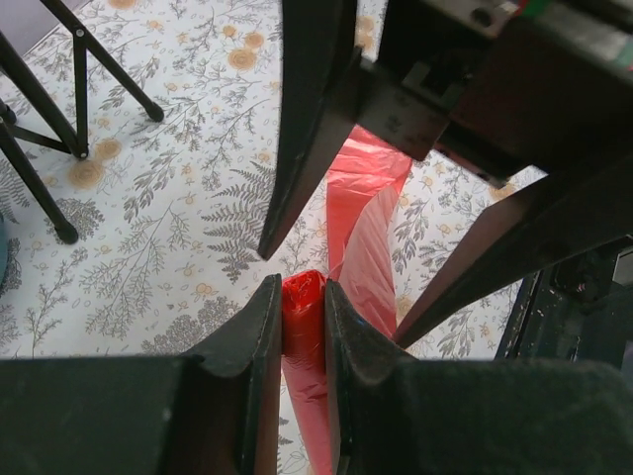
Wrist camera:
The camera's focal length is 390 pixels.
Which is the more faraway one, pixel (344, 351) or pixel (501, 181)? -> Pixel (501, 181).
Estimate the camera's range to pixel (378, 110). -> 16.4 cm.
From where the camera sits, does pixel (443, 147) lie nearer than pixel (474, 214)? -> Yes.
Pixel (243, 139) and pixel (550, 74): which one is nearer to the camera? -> Pixel (550, 74).
